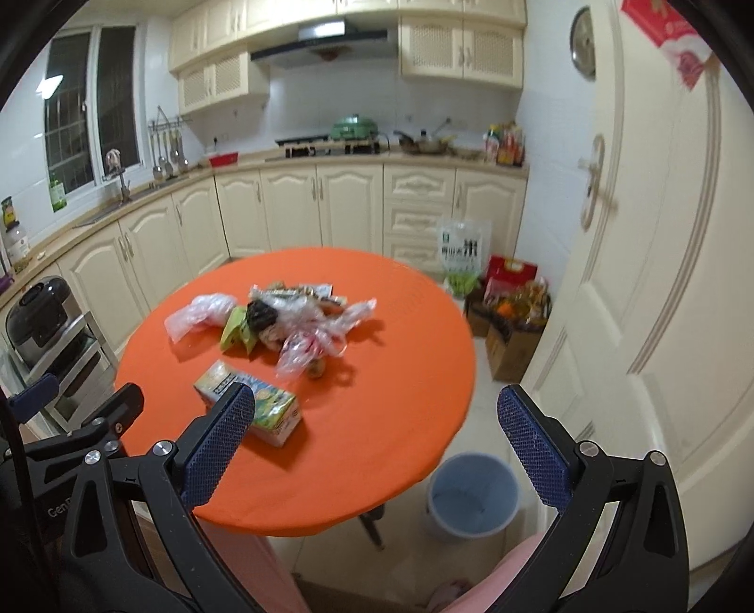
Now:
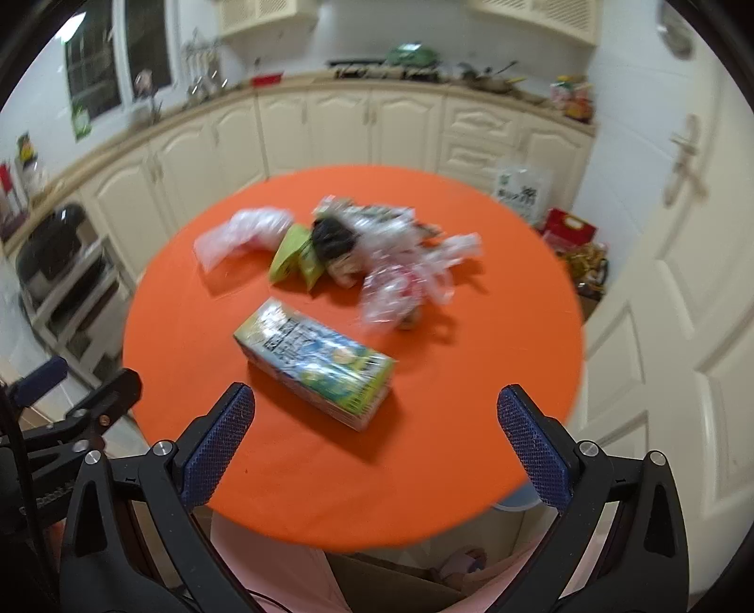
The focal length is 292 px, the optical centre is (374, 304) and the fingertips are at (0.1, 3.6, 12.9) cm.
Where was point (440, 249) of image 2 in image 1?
[343, 315]
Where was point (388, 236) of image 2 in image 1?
[295, 311]
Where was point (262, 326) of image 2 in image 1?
[212, 379]
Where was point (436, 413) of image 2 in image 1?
[335, 434]
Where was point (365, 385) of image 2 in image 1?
[278, 413]
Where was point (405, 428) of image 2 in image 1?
[313, 446]
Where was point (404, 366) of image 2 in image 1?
[312, 403]
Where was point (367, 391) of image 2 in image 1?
[279, 418]
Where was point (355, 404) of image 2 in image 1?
[272, 428]
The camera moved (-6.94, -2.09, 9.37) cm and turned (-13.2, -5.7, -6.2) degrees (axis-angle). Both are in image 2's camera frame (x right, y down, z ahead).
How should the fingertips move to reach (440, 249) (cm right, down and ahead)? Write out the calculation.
Same point in image 1: (343, 315)
Lens distortion: small
Corrected for the turn = (343, 315) rotated by (13.2, 5.7, 6.2) degrees = (375, 245)
Parallax in x = 375 - 440 = -65 px
Pixels from centre = 375 - 374 = 1 px
Depth = (focal length * move right - pixels from centre * move ahead) / parallax = (292 * (-6.94) - 1 * 9.37) / (-65) = (-2026.48 - 9.37) / (-65) = -2035.85 / (-65) = 31.3 cm
Right of the camera ~ 7.3 cm
Down from the camera ~ -6.1 cm
Offset = (right, down, depth) - fingertips = (7.3, -6.1, 31.3) - (0.1, 3.6, 12.9) = (7.2, -9.7, 18.4) cm
Would the fingertips close on that exact spot? no
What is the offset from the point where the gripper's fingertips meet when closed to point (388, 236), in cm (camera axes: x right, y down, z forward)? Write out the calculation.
Same point in image 1: (295, 311)
Lens distortion: small
Corrected for the turn = (295, 311) rotated by (13.2, 5.7, 6.2) degrees = (327, 236)
Parallax in x = 327 - 388 = -61 px
Pixels from centre = 327 - 374 = -47 px
Depth = (focal length * move right - pixels from centre * move ahead) / parallax = (292 * (-6.94) - (-47) * 9.37) / (-61) = (-2026.48 - (-440.39)) / (-61) = -1586.09 / (-61) = 26.0 cm
Right of the camera = (x - centre x) * depth / focal length = (388 - 374) * 26.0 / 292 = 1.2 cm
Down from the camera = (y - centre y) * depth / focal length = (236 - 304) * 26.0 / 292 = -6.1 cm
Offset = (right, down, depth) - fingertips = (1.2, -6.1, 26.0) - (0.1, 3.6, 12.9) = (1.1, -9.7, 13.1) cm
Would the fingertips close on that exact spot? no
